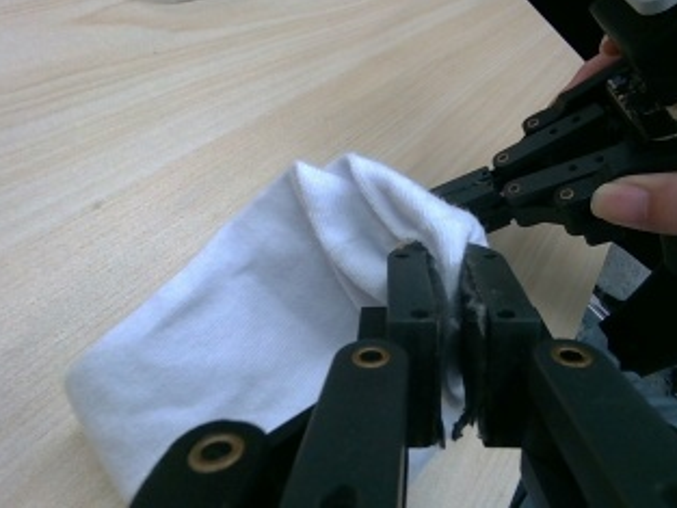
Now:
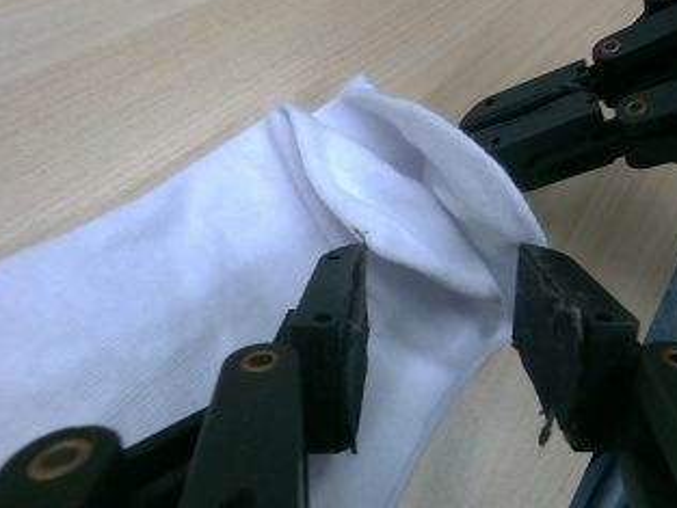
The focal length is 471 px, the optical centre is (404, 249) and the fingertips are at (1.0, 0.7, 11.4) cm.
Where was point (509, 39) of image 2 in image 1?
[441, 148]
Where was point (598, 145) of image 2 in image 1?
[496, 212]
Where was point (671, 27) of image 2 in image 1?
[537, 145]
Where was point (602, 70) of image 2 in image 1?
[499, 172]
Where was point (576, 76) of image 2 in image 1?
[482, 177]
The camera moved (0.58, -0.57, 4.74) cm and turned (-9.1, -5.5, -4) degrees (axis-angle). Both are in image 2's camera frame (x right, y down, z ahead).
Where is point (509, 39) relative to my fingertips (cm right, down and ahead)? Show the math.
In image 1: (441, 148)
Lens distortion: small
Without the rotation = (441, 148) rotated by (9.1, 5.5, 4) degrees = (500, 69)
Parallax in y = 69 - 39 = 30 px
Pixels from centre = 69 - 249 = -180 px
Depth = (focal length × move down - pixels from centre × move ahead) / parallax = (471 × (-0.57) - (-180) × 4.74) / 30 = (-268.47 - (-853.2)) / 30 = 584.73 / 30 = 19.5 cm
Right of the camera = (x - centre x) × depth / focal length = (509 - 404) × 19.5 / 471 = 4.3 cm
Down from the camera = (y - centre y) × depth / focal length = (39 - 249) × 19.5 / 471 = -8.7 cm
Offset = (right, down, depth) - fingertips = (4.3, -8.7, 19.5) - (1.0, 0.7, 11.4) = (3.3, -9.4, 8.1) cm
Between the fingers? no
